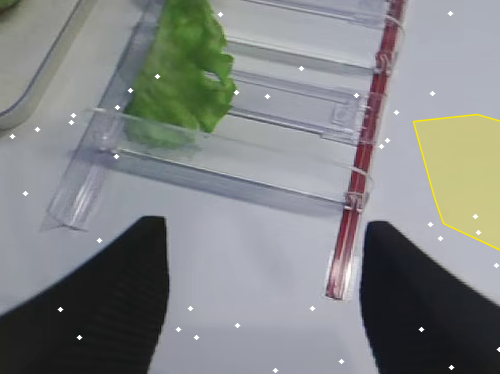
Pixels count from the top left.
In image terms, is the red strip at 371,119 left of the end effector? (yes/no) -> no
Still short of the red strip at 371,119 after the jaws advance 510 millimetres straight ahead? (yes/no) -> no
